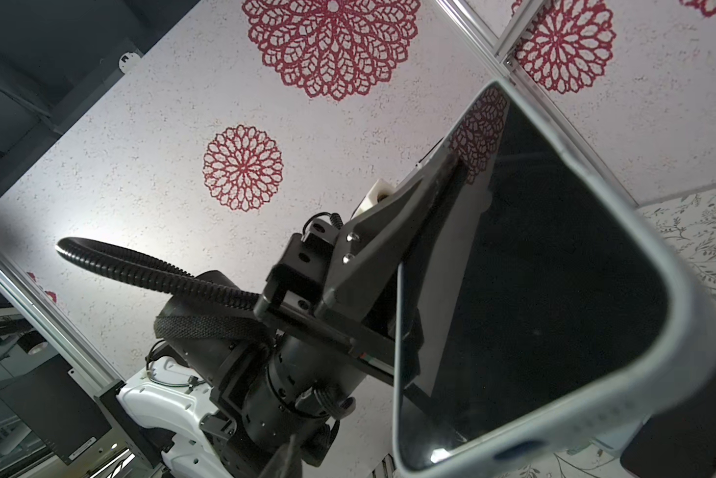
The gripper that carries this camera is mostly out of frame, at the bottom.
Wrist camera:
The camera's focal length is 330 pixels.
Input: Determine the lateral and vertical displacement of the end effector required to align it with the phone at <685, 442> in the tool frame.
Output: right: 277 millimeters / down: 165 millimeters
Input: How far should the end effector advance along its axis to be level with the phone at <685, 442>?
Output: 141 millimeters
